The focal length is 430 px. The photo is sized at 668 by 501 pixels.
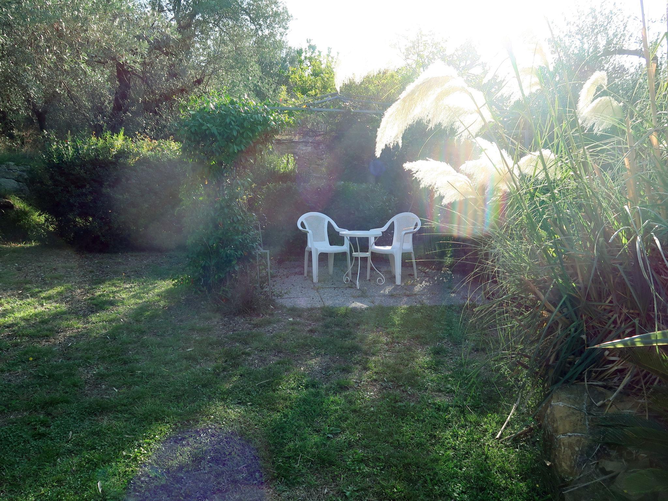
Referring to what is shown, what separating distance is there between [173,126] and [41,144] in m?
3.14

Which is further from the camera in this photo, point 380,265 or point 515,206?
point 380,265

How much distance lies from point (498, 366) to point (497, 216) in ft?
2.71

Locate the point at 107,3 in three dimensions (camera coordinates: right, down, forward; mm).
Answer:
(-4224, -4601, 7961)

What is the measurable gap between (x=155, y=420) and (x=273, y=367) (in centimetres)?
93

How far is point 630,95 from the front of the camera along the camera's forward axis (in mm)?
2482

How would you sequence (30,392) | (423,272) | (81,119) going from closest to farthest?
(30,392) < (423,272) < (81,119)

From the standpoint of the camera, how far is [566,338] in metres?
1.81

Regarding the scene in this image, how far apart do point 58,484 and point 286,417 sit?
1.13m

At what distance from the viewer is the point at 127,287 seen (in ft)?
17.3

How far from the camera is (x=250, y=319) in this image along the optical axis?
4238 mm

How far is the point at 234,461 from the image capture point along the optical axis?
2.12 m

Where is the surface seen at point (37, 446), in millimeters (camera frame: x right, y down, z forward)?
(-1537, 1013, 2213)

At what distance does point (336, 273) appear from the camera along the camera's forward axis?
627cm

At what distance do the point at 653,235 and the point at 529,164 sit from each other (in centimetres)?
78

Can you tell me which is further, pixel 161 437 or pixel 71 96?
pixel 71 96

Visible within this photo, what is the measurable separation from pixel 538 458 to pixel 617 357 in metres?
0.78

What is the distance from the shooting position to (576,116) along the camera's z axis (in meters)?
1.90

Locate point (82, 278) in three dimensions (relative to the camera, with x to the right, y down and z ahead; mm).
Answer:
(-3299, 370, 5605)

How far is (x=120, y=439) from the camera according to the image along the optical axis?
227cm

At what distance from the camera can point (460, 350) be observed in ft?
11.6

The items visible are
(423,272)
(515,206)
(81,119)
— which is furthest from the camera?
(81,119)

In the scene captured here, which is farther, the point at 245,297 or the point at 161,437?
the point at 245,297
